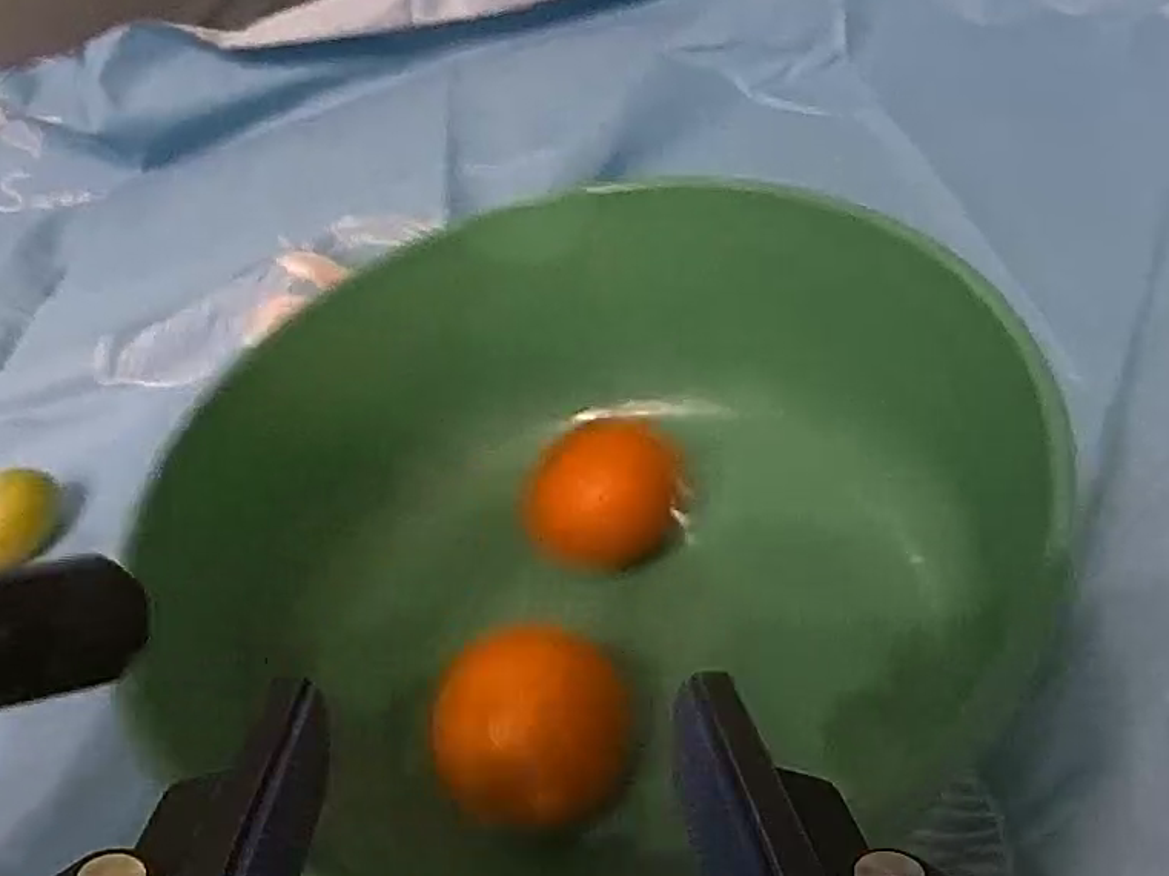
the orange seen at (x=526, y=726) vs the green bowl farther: the green bowl
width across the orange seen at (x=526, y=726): 1.7 inches
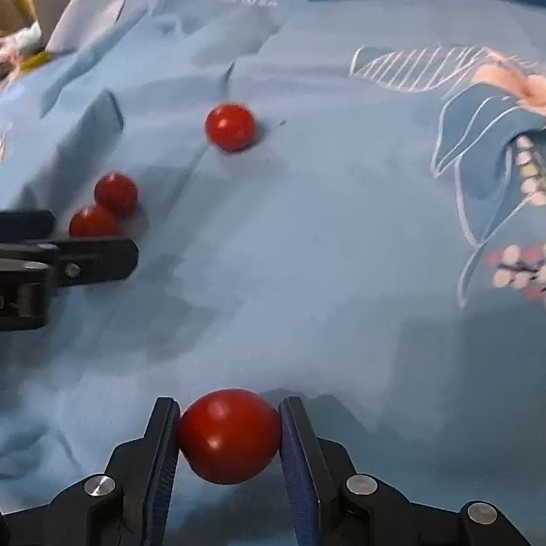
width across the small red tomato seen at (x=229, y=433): 1.1 inches
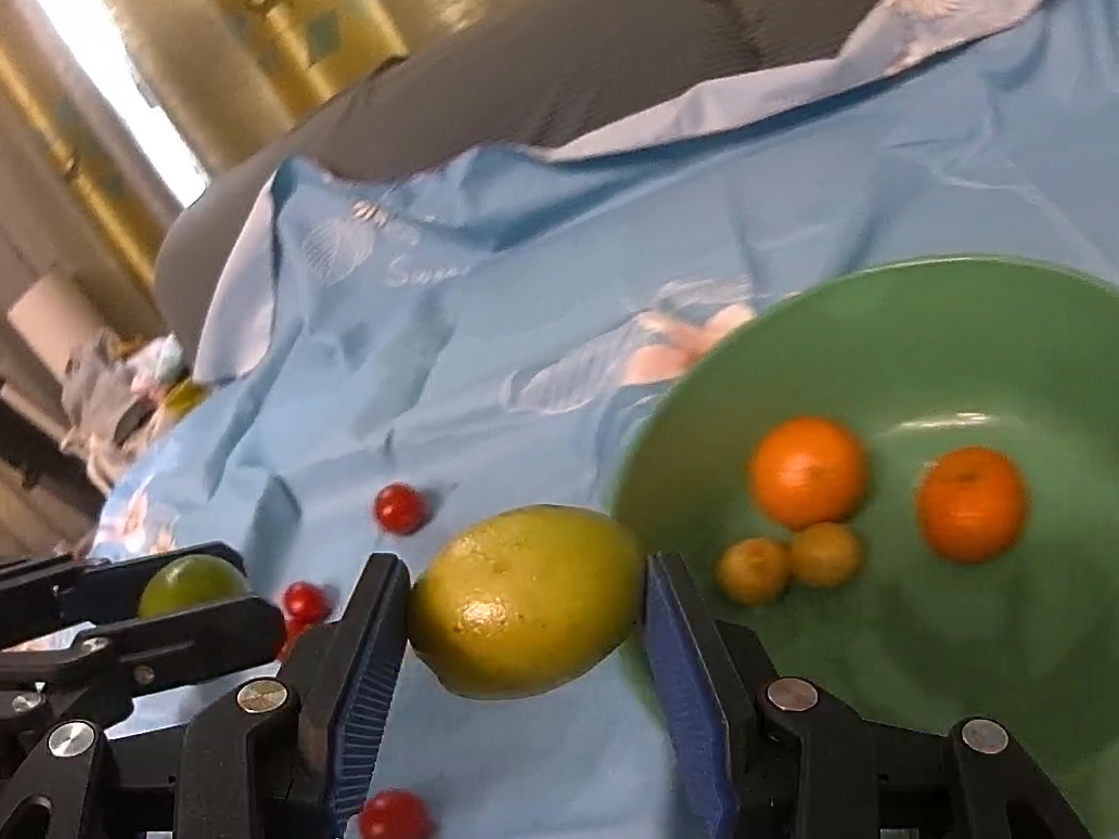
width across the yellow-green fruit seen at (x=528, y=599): 1.5 inches
